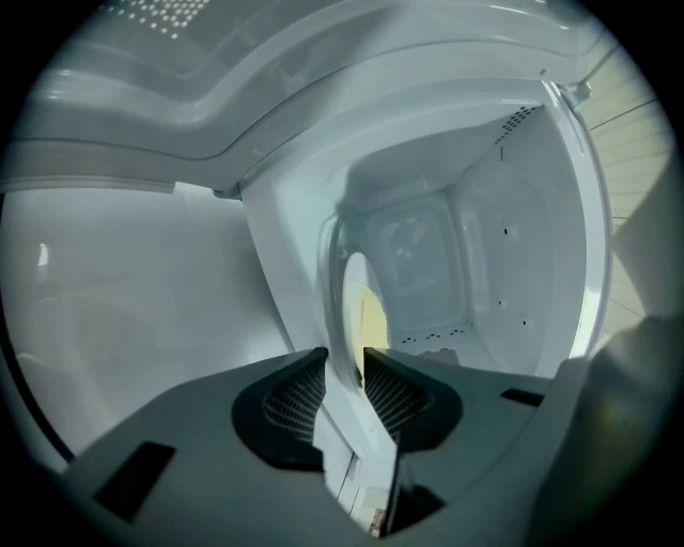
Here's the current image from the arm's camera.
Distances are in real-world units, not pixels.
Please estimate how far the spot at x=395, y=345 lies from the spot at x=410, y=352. 1.5 in.
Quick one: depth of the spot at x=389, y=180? 7.6 in.
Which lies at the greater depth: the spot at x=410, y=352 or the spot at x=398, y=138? The spot at x=410, y=352.
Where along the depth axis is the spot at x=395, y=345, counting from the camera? 12.4 in.
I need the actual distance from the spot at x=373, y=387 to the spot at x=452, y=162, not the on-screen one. 8.8 in.
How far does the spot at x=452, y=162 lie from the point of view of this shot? 5.4 in.
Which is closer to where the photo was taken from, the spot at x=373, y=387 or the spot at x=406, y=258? The spot at x=373, y=387.
